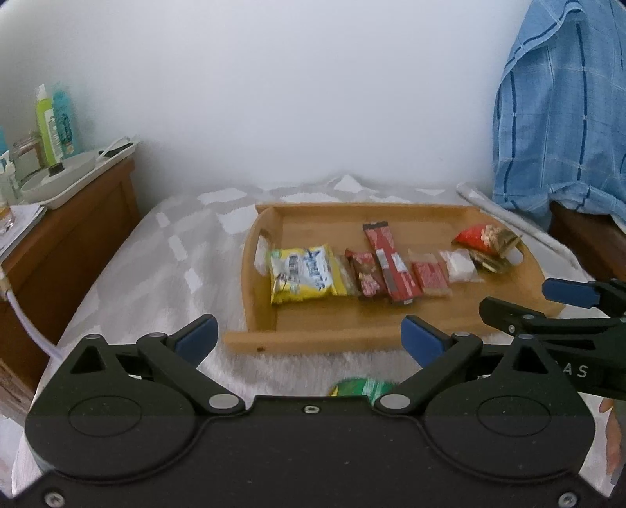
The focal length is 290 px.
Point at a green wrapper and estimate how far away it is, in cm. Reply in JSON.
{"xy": [362, 386], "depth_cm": 20.0}
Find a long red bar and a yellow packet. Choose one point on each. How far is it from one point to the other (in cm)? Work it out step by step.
Long red bar: at (389, 262), depth: about 32.2 cm
Yellow packet: at (303, 273), depth: about 29.3 cm
Gap in the image plane: about 9.6 cm
Depth gap = 32.2 - 29.3 = 2.9 cm
Straight-line distance = sqrt(gap in the image plane^2 + depth gap^2) = sqrt(9.6^2 + 2.9^2) = 10.0 cm
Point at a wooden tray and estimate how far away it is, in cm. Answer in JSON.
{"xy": [351, 336], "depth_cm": 23.2}
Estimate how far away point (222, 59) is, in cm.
46.8
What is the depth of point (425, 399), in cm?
6.0
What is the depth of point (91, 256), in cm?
38.9
